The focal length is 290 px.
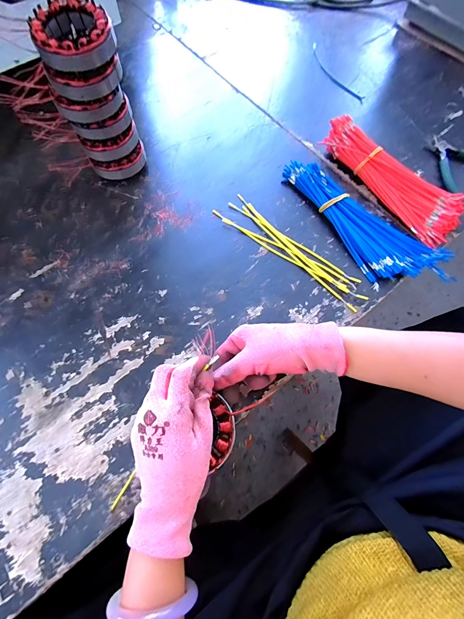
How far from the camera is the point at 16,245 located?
0.427 meters

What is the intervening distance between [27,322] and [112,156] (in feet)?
0.893

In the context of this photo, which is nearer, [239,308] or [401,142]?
[239,308]

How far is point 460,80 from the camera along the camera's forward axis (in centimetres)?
59.5

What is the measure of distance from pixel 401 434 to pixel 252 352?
0.988ft

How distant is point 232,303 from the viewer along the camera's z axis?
392 millimetres

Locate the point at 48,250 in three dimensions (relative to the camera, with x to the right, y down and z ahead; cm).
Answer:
(-26.9, -8.6, 42.4)

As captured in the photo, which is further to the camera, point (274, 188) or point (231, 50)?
point (231, 50)

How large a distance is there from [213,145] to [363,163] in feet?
0.827

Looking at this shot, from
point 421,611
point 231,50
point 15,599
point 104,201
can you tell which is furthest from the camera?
point 231,50

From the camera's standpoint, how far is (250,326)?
1.018 feet

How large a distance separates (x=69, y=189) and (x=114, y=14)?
0.348 meters

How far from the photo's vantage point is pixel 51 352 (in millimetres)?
364

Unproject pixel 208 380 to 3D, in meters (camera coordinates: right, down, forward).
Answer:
(-0.023, 0.069, 0.280)

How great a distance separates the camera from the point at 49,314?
0.384 meters

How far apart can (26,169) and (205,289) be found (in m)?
0.377

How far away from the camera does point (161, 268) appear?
413mm

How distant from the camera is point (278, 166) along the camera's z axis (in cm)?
48.9

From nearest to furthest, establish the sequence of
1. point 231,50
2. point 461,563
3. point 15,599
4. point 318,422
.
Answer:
point 15,599, point 461,563, point 231,50, point 318,422

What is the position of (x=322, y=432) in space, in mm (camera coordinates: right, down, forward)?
(264, 359, 842)

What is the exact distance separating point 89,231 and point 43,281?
0.321 feet

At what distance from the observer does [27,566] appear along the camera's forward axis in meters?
0.277
